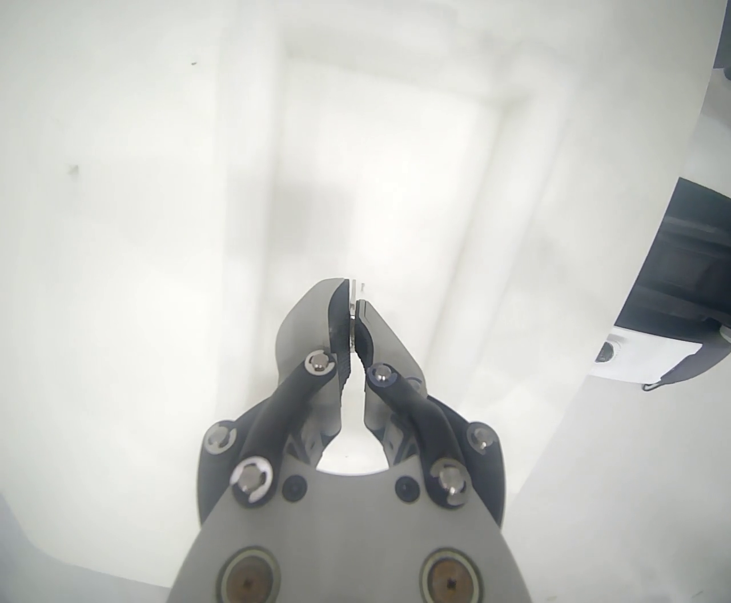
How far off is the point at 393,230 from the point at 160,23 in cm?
18.2

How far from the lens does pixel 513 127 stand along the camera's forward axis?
0.523 ft

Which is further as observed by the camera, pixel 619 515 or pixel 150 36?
pixel 619 515

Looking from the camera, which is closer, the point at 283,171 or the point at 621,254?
the point at 283,171

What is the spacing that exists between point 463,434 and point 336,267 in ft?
0.44

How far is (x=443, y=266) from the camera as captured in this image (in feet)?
0.62

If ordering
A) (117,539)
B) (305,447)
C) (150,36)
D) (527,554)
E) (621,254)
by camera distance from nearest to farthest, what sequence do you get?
(305,447), (150,36), (621,254), (117,539), (527,554)

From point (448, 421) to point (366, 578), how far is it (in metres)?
0.04

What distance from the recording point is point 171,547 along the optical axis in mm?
296

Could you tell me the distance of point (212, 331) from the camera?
205 mm

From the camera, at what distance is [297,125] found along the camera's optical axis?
0.16 metres

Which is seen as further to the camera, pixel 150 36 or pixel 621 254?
pixel 621 254

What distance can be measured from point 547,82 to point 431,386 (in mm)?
220

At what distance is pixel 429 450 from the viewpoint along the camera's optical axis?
0.07 metres

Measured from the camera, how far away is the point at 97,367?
0.21 m

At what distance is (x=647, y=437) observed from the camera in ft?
3.68

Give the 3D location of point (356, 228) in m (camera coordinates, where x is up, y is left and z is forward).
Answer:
(0.048, -0.001, 0.179)

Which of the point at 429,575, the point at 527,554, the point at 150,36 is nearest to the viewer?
the point at 429,575

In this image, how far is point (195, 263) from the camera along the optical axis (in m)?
0.19

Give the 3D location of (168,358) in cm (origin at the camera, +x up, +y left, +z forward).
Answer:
(-4.6, 14.8, 21.2)

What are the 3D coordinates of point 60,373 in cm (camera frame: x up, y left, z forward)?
(-6.1, 24.8, 21.3)

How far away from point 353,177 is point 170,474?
317mm

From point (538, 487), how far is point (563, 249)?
157.1 centimetres
